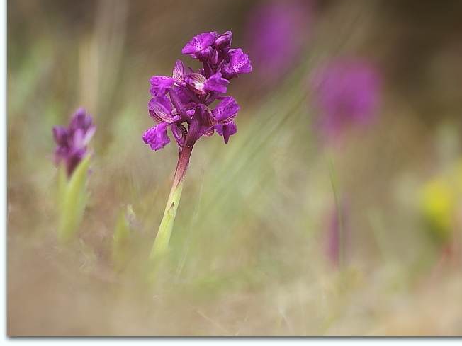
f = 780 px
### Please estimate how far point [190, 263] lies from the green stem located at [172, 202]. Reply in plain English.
Approximately 5.6 centimeters.

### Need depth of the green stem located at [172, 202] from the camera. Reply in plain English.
Roughly 26.9 centimeters.

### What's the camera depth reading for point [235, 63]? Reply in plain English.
It's about 27.4 centimeters away.

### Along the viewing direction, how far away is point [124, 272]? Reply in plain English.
I'd say 29.9 centimeters.

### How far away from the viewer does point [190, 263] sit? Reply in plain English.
Depth: 31.7 centimeters.

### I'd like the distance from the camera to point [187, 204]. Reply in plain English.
Approximately 31.6 centimeters.

